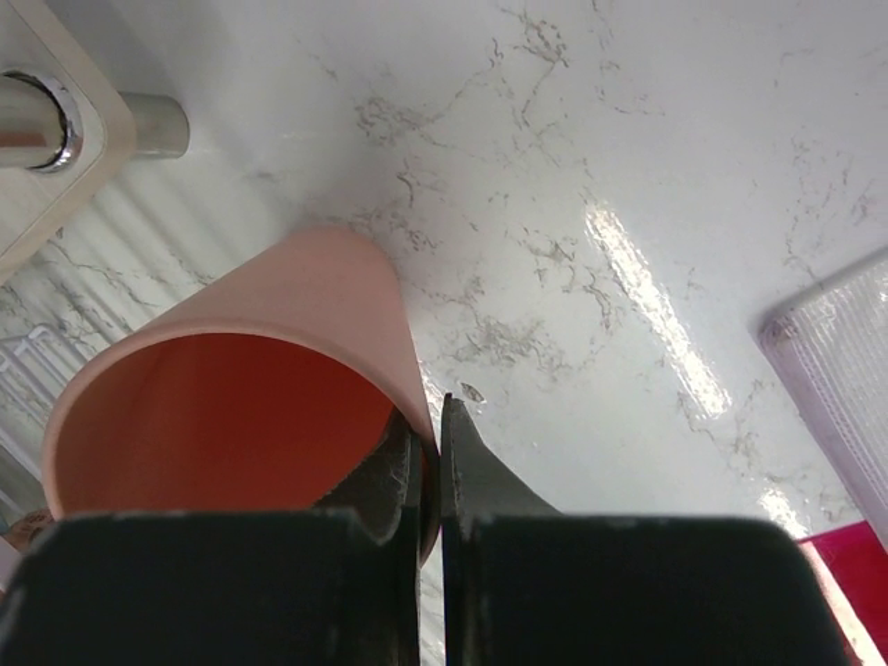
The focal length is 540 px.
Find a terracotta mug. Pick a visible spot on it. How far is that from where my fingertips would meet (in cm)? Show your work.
Where the fingertips would meet: pixel (434, 410), depth: about 14.9 cm
Terracotta mug: pixel (254, 394), depth: about 18.1 cm
Ahead = object depth - fingertip depth = 18.1 - 14.9 = 3.2 cm
Right of the fingertips: about -6.1 cm
Down from the fingertips: about -0.1 cm
Distance = sqrt(ahead^2 + right^2 + down^2) = sqrt(3.2^2 + (-6.1)^2 + (-0.1)^2) = 6.9 cm
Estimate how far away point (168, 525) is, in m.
0.034
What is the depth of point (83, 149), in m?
0.165
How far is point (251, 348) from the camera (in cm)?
19.1
